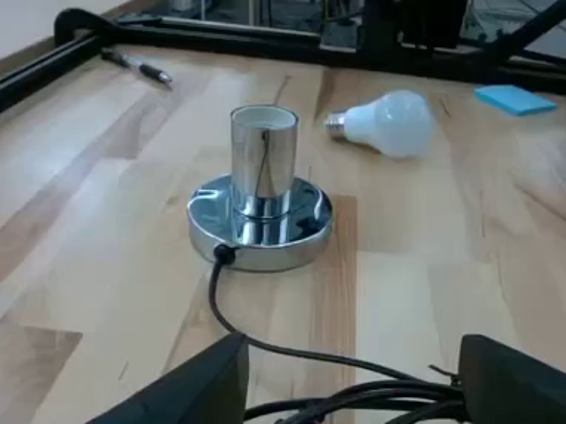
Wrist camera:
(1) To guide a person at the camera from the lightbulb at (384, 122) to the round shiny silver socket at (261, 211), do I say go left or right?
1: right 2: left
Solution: 2
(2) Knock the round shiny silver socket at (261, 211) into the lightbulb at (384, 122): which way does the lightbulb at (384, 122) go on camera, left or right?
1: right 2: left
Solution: 1
